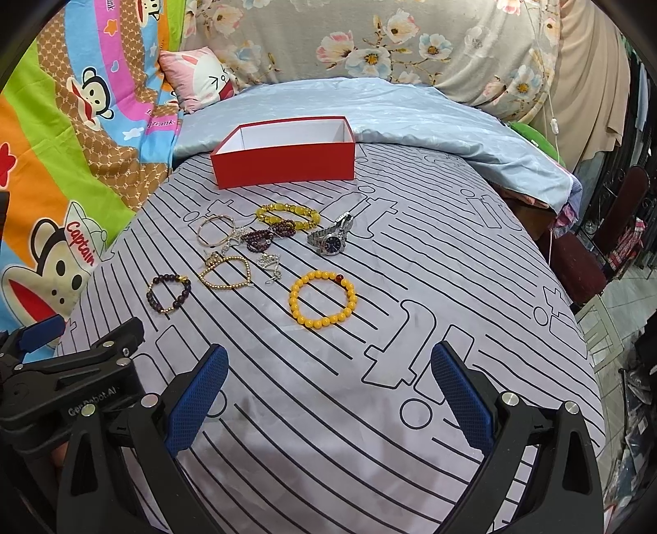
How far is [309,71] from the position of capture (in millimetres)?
946

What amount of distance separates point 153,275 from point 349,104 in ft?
2.44

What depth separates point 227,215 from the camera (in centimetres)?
33.2

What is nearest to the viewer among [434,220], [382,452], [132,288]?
[382,452]

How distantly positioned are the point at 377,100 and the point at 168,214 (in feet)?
2.62

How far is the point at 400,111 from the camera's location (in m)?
0.65

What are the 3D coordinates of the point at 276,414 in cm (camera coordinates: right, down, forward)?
(-4.0, 10.3, 16.8)

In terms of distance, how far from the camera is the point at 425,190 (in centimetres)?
36.9

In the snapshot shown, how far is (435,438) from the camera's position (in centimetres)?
15.1

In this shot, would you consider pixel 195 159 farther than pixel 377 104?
No

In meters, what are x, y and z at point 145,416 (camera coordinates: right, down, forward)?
(-0.058, 0.044, 0.055)

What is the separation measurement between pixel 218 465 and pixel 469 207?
435mm

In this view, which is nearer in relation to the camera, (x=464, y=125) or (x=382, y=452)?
(x=382, y=452)

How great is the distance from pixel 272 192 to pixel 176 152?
356 millimetres

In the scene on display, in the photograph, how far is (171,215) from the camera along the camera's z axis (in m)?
0.34

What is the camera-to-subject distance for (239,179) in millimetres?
375

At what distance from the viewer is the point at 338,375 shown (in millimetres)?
189

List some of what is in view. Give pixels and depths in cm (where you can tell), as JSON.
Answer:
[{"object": "scattered bracelets", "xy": [322, 299]}, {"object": "open red cardboard box", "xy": [283, 154], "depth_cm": 34.8}]
